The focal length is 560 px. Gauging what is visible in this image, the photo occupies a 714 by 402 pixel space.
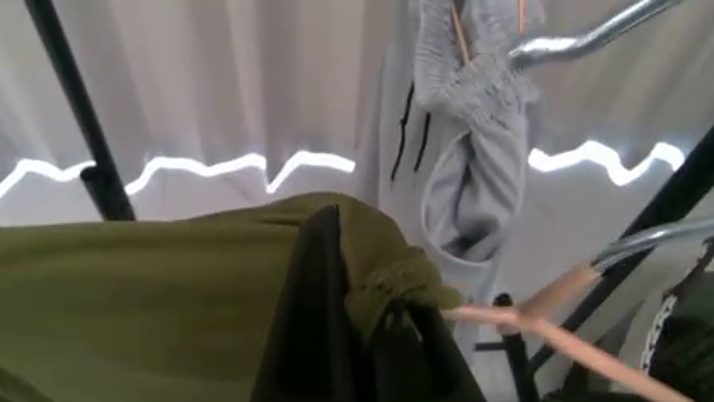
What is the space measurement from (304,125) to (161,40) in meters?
0.437

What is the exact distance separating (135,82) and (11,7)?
0.309 metres

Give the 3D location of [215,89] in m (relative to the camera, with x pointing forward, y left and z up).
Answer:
(1.373, 0.359, 0.279)

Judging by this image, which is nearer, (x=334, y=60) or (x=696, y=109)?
(x=334, y=60)

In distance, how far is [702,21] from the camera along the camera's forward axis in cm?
139.2

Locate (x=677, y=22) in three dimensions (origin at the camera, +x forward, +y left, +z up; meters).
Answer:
(1.390, -0.732, 0.408)

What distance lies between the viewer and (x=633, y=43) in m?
1.425

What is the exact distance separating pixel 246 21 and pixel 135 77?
1.059ft

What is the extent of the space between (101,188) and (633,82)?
1.388 metres

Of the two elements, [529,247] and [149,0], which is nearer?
[149,0]

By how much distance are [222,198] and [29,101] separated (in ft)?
1.779

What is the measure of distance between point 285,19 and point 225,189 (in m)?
0.521

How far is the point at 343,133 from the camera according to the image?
5.104 ft

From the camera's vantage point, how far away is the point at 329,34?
129.0cm

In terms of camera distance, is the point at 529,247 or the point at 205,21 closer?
the point at 205,21

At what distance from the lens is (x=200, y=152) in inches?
60.82

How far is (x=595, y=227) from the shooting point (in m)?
1.573

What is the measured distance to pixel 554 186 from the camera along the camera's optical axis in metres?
1.656

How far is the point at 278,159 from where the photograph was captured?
1547mm

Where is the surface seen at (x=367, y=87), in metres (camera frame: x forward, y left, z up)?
(1.405, -0.019, 0.279)

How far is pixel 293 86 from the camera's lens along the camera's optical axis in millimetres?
1392
